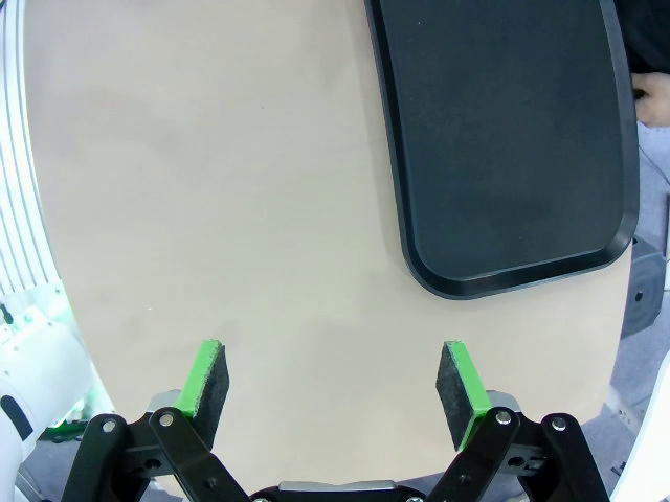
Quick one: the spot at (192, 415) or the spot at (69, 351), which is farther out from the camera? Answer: the spot at (69, 351)
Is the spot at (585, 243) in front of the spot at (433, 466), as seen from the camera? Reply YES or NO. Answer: YES
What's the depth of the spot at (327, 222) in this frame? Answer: 30.7 centimetres
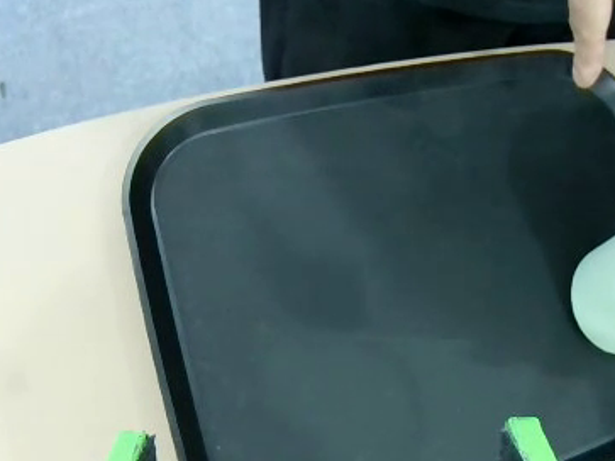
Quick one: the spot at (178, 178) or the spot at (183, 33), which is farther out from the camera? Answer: the spot at (183, 33)
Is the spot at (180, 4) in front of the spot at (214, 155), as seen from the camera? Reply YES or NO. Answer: NO
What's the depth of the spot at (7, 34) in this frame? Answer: 136.4 centimetres
